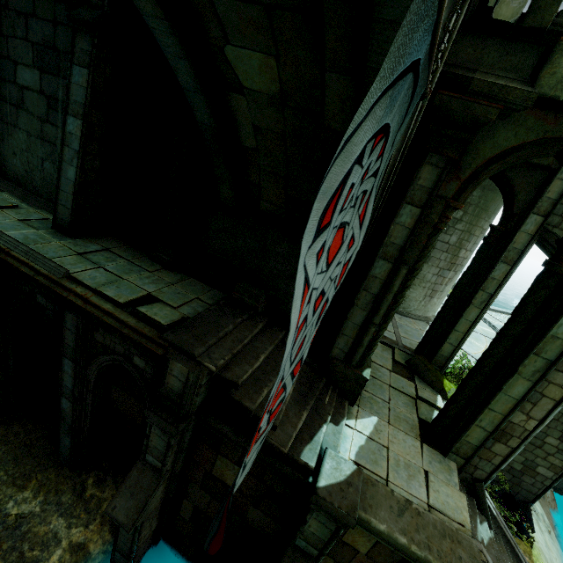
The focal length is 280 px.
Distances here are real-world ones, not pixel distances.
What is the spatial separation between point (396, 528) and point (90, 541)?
7426 millimetres

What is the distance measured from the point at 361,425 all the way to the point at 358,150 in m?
6.72

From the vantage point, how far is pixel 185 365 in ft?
16.9

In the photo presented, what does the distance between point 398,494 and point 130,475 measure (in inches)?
211

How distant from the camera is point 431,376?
30.5 ft

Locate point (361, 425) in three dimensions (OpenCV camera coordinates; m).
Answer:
(1.89, 3.38, 6.61)

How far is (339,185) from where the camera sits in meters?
1.48

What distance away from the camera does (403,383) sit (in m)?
8.70

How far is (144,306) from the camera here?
6031 millimetres

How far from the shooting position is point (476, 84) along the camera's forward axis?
4.63 meters

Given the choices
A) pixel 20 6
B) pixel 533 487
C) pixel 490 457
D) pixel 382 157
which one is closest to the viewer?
pixel 382 157

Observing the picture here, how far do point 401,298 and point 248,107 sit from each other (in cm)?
488

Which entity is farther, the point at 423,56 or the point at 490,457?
the point at 490,457

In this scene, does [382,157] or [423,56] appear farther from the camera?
[382,157]

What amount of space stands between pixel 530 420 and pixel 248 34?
851cm

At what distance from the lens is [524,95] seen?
4.46 metres

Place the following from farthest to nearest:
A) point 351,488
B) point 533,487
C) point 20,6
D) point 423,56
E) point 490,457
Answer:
point 533,487
point 20,6
point 490,457
point 351,488
point 423,56

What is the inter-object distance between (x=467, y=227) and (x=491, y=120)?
382 inches

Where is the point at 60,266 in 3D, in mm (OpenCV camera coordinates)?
(-4958, -325, 6309)

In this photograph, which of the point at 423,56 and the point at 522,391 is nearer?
the point at 423,56

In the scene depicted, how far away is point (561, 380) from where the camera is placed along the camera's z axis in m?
5.45

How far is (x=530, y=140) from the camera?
4.73 metres

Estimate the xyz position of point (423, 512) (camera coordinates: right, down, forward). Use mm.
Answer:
(2608, 4239, 5168)
